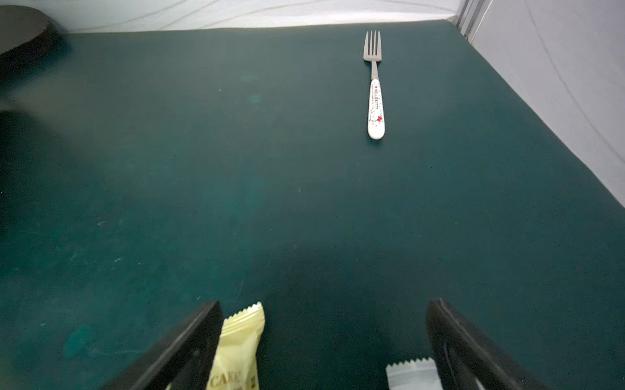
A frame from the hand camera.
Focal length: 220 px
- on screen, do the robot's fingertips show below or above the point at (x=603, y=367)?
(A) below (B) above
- (B) above
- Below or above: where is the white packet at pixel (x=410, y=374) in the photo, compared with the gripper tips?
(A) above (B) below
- (B) below
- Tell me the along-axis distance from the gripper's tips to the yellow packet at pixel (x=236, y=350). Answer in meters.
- 0.007 m.
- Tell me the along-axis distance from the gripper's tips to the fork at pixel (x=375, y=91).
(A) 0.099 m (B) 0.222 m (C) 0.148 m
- (B) 0.222 m
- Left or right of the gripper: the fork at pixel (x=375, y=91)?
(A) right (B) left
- (A) right
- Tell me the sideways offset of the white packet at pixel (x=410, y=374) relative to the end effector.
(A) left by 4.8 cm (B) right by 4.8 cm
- (B) right by 4.8 cm
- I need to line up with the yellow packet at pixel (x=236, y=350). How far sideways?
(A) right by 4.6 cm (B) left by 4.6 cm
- (B) left by 4.6 cm
